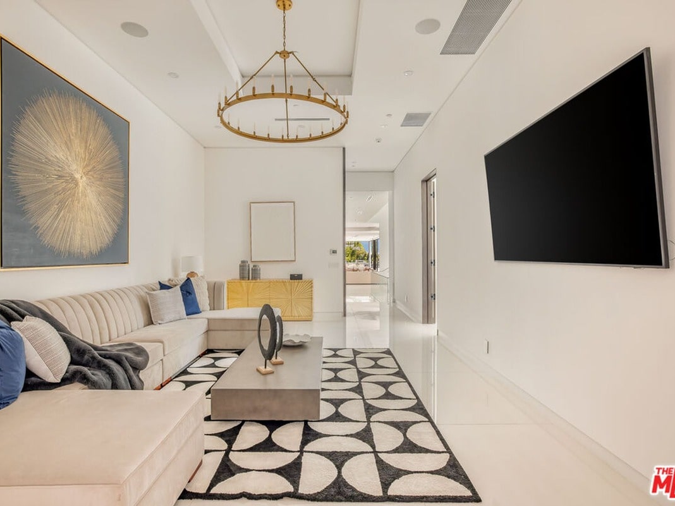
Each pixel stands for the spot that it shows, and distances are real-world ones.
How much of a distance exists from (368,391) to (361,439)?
0.93 meters

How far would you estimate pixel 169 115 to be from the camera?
5702 mm

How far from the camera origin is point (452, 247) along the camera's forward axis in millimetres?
5158

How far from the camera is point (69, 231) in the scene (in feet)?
11.4

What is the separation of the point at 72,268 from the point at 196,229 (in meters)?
3.48

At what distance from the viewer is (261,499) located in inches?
75.0

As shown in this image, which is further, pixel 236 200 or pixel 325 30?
pixel 236 200

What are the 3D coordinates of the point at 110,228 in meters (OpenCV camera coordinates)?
(-2.36, -0.25, 4.13)

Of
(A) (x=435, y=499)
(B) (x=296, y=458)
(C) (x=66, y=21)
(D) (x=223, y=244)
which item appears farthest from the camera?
(D) (x=223, y=244)

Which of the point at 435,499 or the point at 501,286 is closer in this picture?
the point at 435,499

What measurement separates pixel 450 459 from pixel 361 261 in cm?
2445

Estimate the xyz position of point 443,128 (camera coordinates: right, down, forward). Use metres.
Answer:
(1.40, -1.65, 5.36)

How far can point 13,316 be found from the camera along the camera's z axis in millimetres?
2512

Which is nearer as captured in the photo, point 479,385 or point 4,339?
point 4,339

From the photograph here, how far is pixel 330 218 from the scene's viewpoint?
7546 mm

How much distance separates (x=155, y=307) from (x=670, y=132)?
14.7ft

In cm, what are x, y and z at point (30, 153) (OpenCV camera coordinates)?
(-233, -75, 300)

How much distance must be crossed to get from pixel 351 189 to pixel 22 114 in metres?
7.06

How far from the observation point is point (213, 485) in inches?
79.2

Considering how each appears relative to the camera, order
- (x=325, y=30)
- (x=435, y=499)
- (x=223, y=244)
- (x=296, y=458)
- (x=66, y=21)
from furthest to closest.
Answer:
(x=223, y=244), (x=325, y=30), (x=66, y=21), (x=296, y=458), (x=435, y=499)

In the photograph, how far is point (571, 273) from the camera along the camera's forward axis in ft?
8.55

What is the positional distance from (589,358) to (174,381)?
11.0ft

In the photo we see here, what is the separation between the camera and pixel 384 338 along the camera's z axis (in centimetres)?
573
